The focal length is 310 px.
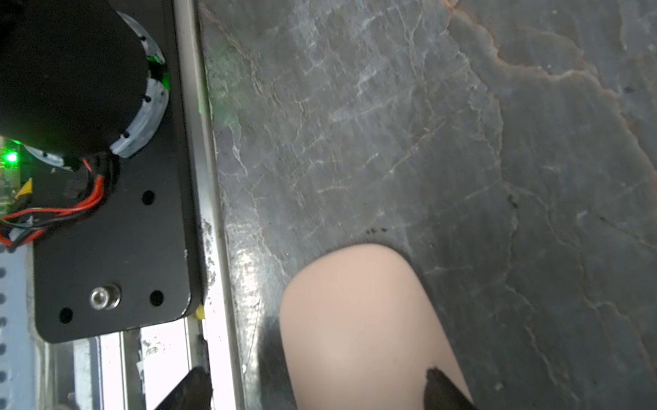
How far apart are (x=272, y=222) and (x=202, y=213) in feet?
0.107

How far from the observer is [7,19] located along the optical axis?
0.264ft

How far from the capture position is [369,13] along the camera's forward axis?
0.149 meters

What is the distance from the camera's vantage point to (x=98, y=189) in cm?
12.7

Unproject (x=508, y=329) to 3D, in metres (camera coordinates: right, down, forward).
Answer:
(0.071, 0.046, 0.124)

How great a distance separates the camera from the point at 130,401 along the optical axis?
0.127 m

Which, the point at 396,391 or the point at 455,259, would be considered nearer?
the point at 396,391

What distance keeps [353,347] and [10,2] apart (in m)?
0.137

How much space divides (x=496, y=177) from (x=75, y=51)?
162 millimetres

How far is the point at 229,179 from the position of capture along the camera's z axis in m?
0.141

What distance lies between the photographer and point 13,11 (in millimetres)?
81

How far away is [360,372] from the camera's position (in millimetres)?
103

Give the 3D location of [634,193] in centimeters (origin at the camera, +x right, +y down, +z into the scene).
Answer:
(12.4, -0.4, 12.8)

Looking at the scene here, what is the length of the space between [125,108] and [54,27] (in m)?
0.035

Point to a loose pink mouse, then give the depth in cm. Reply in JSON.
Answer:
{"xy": [362, 312], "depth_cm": 10.9}

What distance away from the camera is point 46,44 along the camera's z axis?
8.9 cm

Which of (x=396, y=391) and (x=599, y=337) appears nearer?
(x=396, y=391)
